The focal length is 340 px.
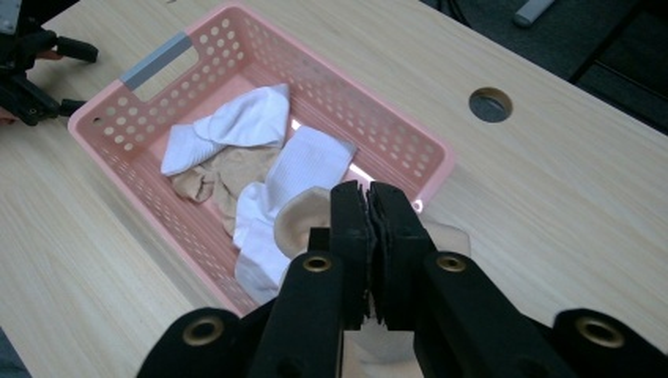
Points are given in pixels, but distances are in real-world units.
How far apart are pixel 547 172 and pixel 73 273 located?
496 millimetres

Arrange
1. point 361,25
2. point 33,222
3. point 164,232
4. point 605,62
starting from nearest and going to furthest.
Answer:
point 164,232
point 33,222
point 361,25
point 605,62

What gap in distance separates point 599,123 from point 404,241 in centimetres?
41.5

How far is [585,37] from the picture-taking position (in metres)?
1.253

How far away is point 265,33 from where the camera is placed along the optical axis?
356mm

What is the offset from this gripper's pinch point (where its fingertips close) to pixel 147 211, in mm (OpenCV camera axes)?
(-157, 12, 160)

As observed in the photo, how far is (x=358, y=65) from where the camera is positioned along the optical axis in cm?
42.2

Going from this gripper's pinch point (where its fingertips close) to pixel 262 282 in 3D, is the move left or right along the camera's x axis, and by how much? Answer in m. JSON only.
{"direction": "left", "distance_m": 0.075}

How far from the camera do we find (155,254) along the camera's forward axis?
0.344 meters

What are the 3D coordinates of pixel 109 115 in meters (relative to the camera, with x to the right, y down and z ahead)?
(-0.218, -0.071, 0.332)

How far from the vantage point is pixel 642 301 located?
0.306 meters

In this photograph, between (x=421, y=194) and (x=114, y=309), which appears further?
(x=114, y=309)

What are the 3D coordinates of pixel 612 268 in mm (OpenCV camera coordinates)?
(260, 75, 317)

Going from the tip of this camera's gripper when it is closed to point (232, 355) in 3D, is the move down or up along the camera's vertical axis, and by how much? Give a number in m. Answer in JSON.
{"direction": "down", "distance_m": 0.020}

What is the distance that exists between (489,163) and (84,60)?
1.685ft

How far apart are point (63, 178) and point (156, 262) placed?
0.520 ft

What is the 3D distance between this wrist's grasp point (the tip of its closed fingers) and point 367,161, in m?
0.260

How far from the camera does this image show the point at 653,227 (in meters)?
0.329

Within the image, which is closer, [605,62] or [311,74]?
[311,74]

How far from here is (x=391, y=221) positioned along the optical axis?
0.085 meters

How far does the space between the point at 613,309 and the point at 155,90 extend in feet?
1.774

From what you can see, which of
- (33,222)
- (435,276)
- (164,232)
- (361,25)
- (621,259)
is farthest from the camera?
(361,25)

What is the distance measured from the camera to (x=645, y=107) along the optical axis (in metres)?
1.139

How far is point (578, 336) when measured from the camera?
0.054 metres

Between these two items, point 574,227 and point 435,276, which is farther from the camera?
point 574,227

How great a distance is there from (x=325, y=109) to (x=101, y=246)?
27.5 cm

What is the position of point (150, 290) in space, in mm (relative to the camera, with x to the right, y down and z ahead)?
(-178, 99, 331)
